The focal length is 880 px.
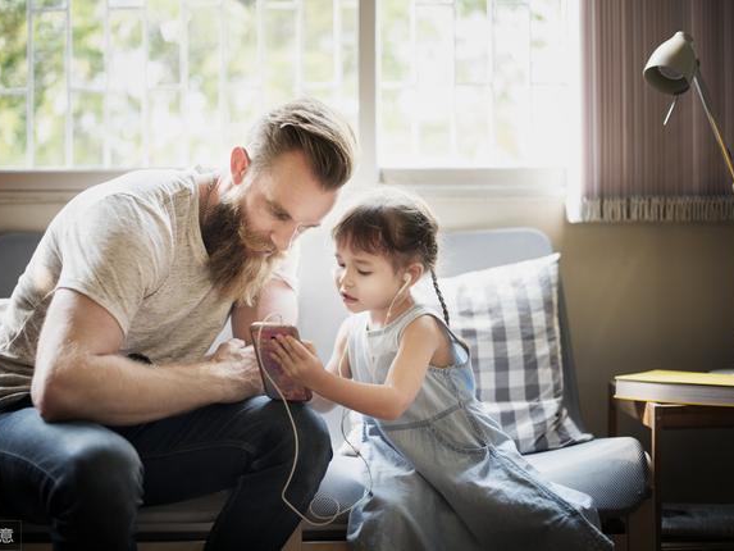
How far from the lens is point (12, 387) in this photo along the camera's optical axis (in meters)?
1.73

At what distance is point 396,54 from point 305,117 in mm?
2317

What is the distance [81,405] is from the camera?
1.55 m

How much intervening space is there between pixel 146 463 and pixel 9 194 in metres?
1.41

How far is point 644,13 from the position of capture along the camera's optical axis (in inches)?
108

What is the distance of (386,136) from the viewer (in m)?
3.36

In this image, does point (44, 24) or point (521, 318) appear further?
point (44, 24)

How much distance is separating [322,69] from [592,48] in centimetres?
249

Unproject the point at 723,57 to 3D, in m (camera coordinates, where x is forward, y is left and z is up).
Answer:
(2.75, -1.10, 0.67)

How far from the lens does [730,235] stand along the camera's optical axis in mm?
2840

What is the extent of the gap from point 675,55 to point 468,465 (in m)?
1.23

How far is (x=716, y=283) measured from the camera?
2.85 m

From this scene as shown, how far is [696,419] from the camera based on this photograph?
2.14 m

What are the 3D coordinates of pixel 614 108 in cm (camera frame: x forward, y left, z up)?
(272, -76, 51)

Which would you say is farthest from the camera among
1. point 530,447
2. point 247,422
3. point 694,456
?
point 694,456

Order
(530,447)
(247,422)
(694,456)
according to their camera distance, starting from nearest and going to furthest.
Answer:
1. (247,422)
2. (530,447)
3. (694,456)

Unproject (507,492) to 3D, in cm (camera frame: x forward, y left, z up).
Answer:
(182, -29, -45)

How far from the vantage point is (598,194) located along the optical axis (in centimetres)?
272

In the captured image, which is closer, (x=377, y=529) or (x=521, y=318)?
(x=377, y=529)

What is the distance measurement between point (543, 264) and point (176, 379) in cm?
121

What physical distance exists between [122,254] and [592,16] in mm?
1741

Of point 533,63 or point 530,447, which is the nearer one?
point 530,447

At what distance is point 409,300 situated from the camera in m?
2.04
